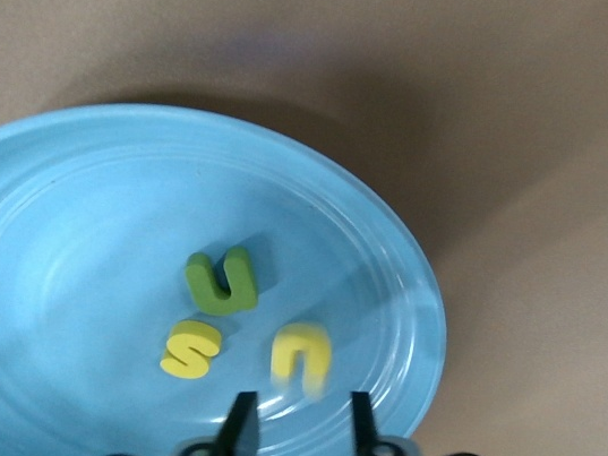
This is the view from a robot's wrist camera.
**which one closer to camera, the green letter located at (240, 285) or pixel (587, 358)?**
green letter located at (240, 285)

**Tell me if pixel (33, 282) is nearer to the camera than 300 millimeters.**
yep

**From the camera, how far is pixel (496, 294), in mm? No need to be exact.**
180

